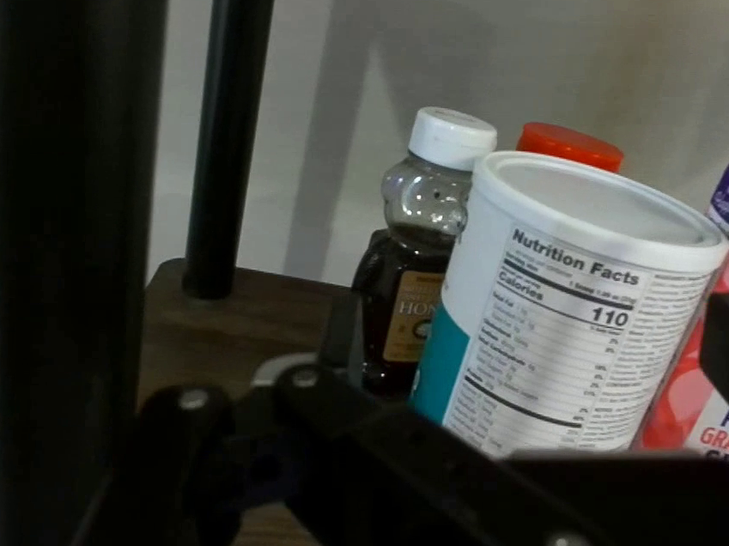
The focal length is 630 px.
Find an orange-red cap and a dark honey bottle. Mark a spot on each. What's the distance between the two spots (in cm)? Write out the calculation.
Orange-red cap: at (569, 144), depth ~ 31.2 cm
Dark honey bottle: at (410, 288), depth ~ 30.4 cm
Gap in the image plane ~ 10.6 cm
Depth gap = 31.2 - 30.4 = 0.8 cm
Distance = sqrt(gap in the image plane**2 + depth gap**2) = sqrt(10.6**2 + 0.8**2) = 10.6 cm
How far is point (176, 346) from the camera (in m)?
0.328
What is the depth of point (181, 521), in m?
0.082
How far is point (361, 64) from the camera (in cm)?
48.3
